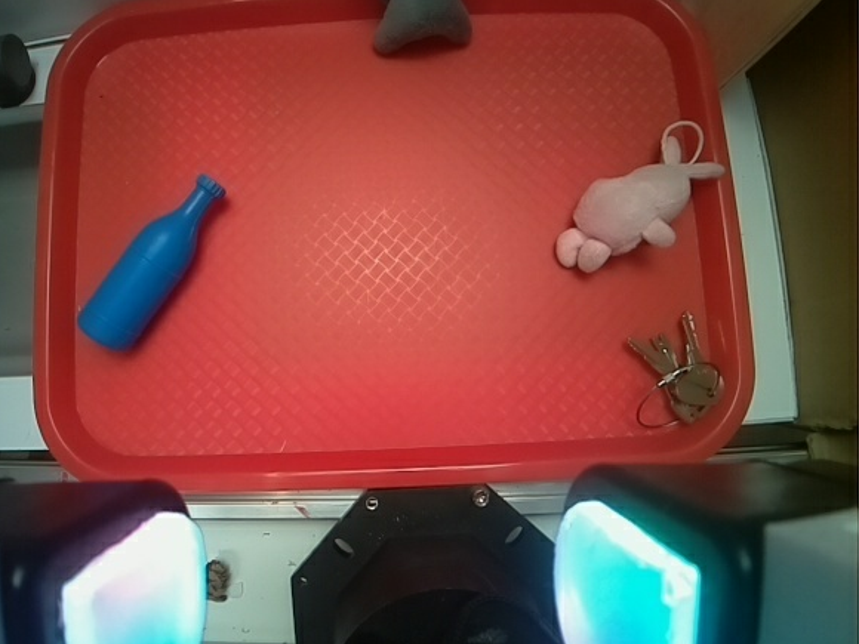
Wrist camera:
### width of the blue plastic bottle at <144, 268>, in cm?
3.3 cm

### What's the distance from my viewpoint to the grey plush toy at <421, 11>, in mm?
282 mm

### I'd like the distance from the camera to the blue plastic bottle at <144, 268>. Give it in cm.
26.9 cm

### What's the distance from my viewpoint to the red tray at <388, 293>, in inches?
11.3 in

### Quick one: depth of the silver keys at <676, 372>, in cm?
27.1 cm

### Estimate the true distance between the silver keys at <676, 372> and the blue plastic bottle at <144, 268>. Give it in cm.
30.6 cm

